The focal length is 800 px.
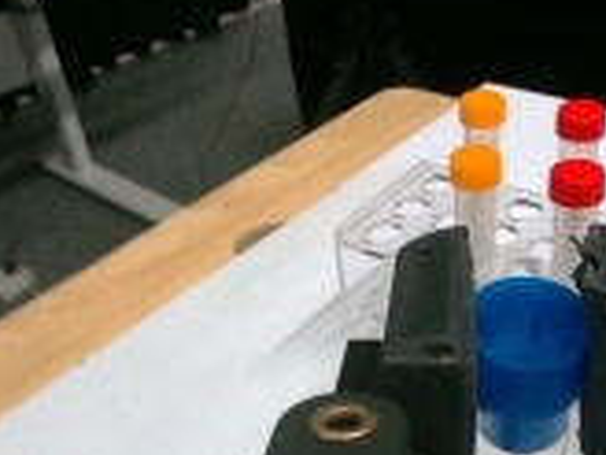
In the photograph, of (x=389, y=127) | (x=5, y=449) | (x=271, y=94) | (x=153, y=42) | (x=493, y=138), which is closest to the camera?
(x=493, y=138)

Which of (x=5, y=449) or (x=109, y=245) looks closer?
(x=5, y=449)

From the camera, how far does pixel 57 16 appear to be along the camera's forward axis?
7.851 ft

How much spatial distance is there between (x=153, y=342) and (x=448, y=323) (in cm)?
37.8

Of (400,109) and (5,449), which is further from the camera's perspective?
(400,109)

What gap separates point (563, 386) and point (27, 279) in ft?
5.46

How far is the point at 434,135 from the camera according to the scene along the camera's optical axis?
0.60 metres

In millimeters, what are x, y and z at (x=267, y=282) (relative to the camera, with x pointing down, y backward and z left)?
(32, -471, 18)

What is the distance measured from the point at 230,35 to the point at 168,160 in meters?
0.86

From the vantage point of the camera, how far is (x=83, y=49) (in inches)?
97.52

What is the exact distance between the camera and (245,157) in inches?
79.28

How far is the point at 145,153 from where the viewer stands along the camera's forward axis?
2.09 meters

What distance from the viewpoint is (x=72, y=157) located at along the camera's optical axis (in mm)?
1933

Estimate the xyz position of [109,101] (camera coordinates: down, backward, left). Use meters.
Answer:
(-0.347, -2.403, 0.526)

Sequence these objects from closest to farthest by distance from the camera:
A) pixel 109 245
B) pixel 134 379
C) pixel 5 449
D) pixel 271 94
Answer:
pixel 5 449 < pixel 134 379 < pixel 109 245 < pixel 271 94

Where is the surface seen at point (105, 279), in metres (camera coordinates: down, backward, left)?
(0.033, -0.534, 0.121)

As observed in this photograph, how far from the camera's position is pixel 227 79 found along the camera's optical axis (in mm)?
2443

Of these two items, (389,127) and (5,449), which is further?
(389,127)

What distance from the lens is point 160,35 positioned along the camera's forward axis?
2641mm

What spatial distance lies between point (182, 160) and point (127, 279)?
5.025 ft

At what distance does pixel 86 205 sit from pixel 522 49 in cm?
105.2

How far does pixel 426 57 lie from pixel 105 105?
1160mm

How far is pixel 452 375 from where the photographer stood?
0.07m
